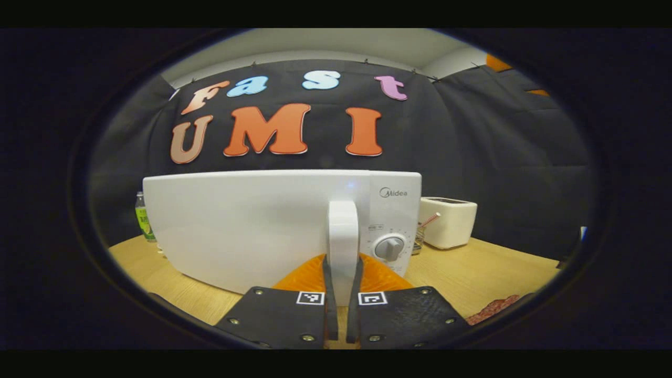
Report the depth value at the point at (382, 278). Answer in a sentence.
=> The distance between the lens and the point at (382, 278) is 9.7 centimeters.
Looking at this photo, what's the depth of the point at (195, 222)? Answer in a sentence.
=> Looking through the camera, the point at (195, 222) is about 14.2 centimeters away.
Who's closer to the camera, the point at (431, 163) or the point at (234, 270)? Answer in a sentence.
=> Of the point at (431, 163) and the point at (234, 270), nearest the camera position is the point at (234, 270).
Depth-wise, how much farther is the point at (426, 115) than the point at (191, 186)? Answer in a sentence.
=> Subtracting the depth of the point at (191, 186) from that of the point at (426, 115) gives 67.8 centimeters.
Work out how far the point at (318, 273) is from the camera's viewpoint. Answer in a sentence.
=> Looking through the camera, the point at (318, 273) is about 10.7 centimeters away.
